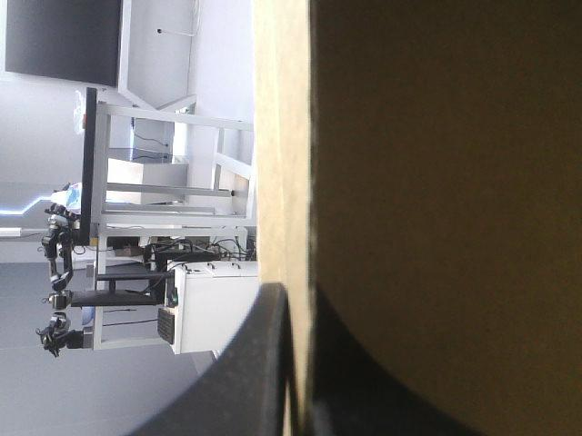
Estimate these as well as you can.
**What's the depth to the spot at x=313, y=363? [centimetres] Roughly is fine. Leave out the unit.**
8

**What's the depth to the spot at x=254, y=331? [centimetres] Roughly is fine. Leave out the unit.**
9

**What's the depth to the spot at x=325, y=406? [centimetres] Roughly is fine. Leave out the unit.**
7

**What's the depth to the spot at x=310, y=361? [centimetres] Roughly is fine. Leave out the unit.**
8

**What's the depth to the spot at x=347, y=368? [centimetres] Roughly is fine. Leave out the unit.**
8

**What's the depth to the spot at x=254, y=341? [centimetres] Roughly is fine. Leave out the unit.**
9

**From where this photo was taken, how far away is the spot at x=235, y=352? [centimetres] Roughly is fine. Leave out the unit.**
8

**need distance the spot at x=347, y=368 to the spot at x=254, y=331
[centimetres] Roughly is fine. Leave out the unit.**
2

